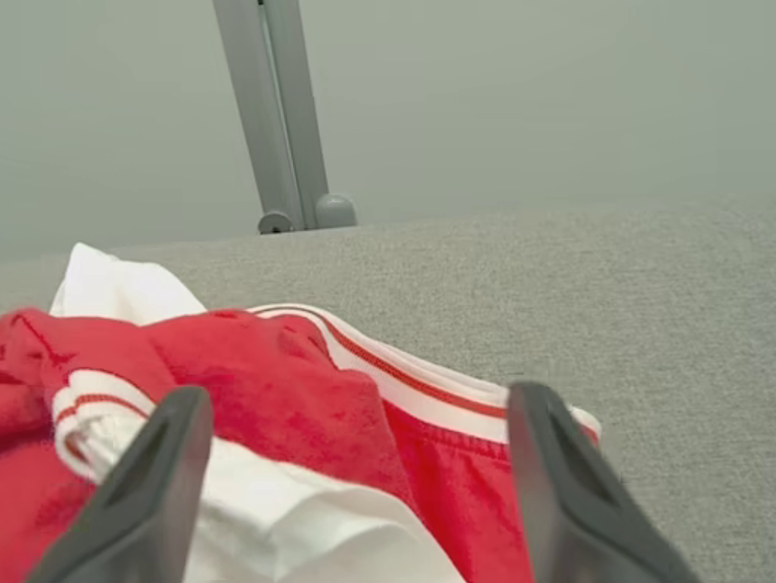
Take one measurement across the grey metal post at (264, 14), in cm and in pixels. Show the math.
Real size ≈ 7.3 cm
Opposite edges: (218, 25), (299, 7)
Size in the image = √((299 - 218)² + (25 - 7)²) = 83 px
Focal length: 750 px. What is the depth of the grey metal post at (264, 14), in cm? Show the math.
Distance from the camera = focal length × real size / size in the image = 750 × 7.3 / 83 = 66.0 cm
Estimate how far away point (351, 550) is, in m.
0.168
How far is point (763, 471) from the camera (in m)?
0.237
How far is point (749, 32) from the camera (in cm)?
62.3
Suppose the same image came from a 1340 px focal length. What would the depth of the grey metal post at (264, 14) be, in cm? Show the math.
Distance from the camera = focal length × real size / size in the image = 1340 × 7.3 / 83 = 117.9 cm
